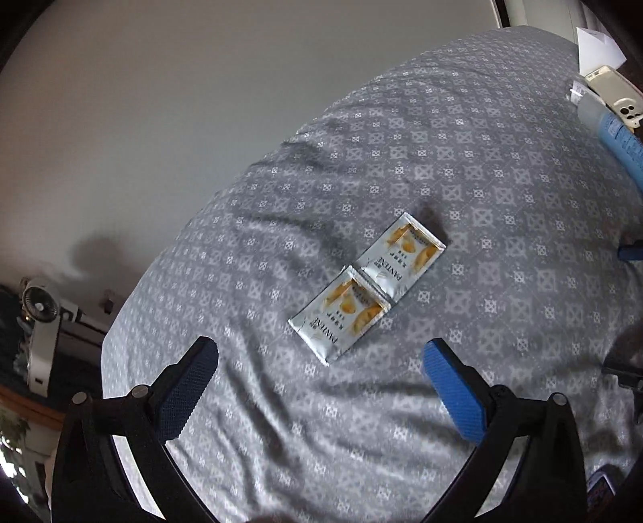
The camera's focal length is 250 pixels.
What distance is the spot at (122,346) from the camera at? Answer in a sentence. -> Looking through the camera, the spot at (122,346) is about 29.4 cm away.
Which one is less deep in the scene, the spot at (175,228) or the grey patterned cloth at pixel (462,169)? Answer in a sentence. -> Looking at the spot at (175,228) and the grey patterned cloth at pixel (462,169), the camera sits closer to the grey patterned cloth at pixel (462,169).
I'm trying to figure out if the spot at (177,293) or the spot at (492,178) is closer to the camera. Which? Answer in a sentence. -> Measured from the camera, the closer of the spot at (177,293) and the spot at (492,178) is the spot at (492,178).
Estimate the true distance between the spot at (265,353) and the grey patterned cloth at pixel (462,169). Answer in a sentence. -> The distance separating the spot at (265,353) and the grey patterned cloth at pixel (462,169) is roughly 22.3 cm.
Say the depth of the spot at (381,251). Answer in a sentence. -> The z-distance from the camera to the spot at (381,251) is 17.2 cm.
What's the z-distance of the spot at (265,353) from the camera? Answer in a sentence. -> The camera's distance to the spot at (265,353) comes out to 18.1 cm.
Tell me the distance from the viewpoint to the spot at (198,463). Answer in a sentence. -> The range from the camera to the spot at (198,463) is 16.1 cm.
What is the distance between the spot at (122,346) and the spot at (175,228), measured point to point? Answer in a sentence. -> The Euclidean distance from the spot at (122,346) to the spot at (175,228) measures 68.3 cm.
